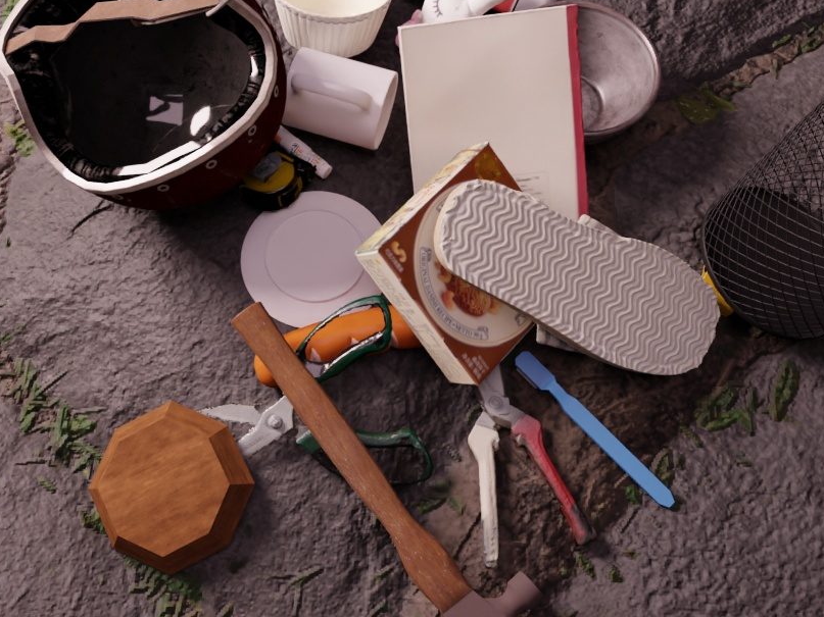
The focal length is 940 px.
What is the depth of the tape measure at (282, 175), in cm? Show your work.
Opposite edges: (297, 157), (253, 207)
True size ≈ 6.1 cm
Size in the image = √((297 − 253)² + (207 − 157)²) = 67 px
Distance from the camera = focal length × true size ÷ size in the image = 940 × 6.1 ÷ 67 = 85.6 cm
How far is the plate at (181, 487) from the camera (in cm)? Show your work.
Opposite edges: (203, 414), (137, 560)
True size ≈ 12.7 cm
Size in the image = √((203 − 137)² + (560 − 414)²) = 160 px
Distance from the camera = focal length × true size ÷ size in the image = 940 × 12.7 ÷ 160 = 74.6 cm
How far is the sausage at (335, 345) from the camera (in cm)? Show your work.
Opposite edges: (253, 368), (408, 325)
True size ≈ 13.6 cm
Size in the image = √((408 − 253)² + (368 − 325)²) = 161 px
Distance from the camera = focal length × true size ÷ size in the image = 940 × 13.6 ÷ 161 = 79.4 cm
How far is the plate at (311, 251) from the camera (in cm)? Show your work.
Opposite edges: (244, 284), (375, 284)
True size ≈ 11.7 cm
Size in the image = 375 − 244 = 131 px
Distance from the camera = focal length × true size ÷ size in the image = 940 × 11.7 ÷ 131 = 84.0 cm
